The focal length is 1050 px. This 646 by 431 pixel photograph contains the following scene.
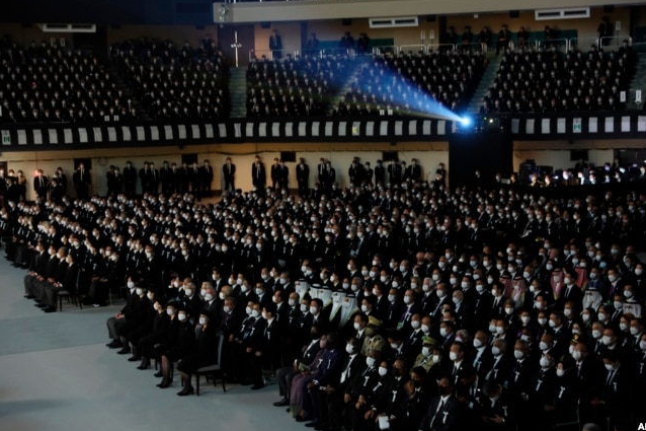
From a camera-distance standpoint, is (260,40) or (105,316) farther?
(260,40)

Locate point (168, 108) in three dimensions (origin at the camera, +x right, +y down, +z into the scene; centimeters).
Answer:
(-574, -399, 3910)

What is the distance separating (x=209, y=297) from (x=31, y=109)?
21.1 metres

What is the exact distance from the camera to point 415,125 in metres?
37.2

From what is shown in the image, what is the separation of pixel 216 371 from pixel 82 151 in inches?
968

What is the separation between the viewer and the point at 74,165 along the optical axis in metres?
38.9

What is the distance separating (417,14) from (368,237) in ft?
63.8

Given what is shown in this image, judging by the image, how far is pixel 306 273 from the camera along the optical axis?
19.6 meters

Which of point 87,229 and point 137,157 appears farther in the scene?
point 137,157

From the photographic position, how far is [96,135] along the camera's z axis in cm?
3727

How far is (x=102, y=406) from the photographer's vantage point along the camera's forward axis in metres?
15.7

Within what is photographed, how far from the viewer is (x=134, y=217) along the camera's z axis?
2785 cm

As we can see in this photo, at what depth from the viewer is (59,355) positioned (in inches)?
734

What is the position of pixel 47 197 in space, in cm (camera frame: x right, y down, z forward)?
(-966, -64, 3683)

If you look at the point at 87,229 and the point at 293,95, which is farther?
the point at 293,95

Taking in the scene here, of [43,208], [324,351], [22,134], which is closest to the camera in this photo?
[324,351]

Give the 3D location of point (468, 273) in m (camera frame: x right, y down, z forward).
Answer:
(2.45, 0.97, 17.73)

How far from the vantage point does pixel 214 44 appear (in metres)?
44.0

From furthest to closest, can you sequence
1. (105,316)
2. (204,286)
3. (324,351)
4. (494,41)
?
(494,41), (105,316), (204,286), (324,351)

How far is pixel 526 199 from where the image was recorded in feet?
86.4

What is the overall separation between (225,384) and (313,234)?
746cm

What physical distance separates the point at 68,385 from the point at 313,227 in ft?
27.7

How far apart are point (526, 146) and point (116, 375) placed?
23.8 m
